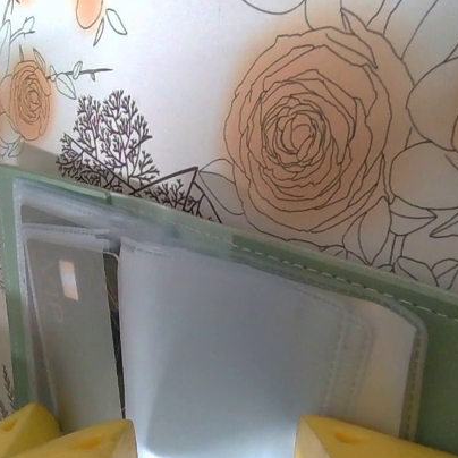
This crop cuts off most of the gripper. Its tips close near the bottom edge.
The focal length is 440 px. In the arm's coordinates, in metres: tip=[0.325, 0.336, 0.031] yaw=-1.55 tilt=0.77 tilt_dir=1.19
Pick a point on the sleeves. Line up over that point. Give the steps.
Sleeves: pixel (232, 349)
Where the gripper would land: (248, 419)
Error right in the image ≈ -0.003 m
Error up in the image ≈ 0.016 m
Image right, in the arm's axes = (cos(yaw), sin(yaw)) = (cos(-1.55), sin(-1.55)) = (0.021, -1.000)
Image up, in the arm's axes = (-sin(yaw), cos(yaw)) = (1.000, 0.021)
Move = error right * image right + error up * image up = -0.003 * (0.021, -1.000) + 0.016 * (1.000, 0.021) = (0.016, 0.003) m
New position = tip + move = (0.325, 0.336) + (0.016, 0.003) = (0.341, 0.339) m
Distance to move = sqrt(0.016^2 + 0.003^2) = 0.016 m
Lined up to begin with (within 0.02 m)? 0.016 < 0.02, so yes
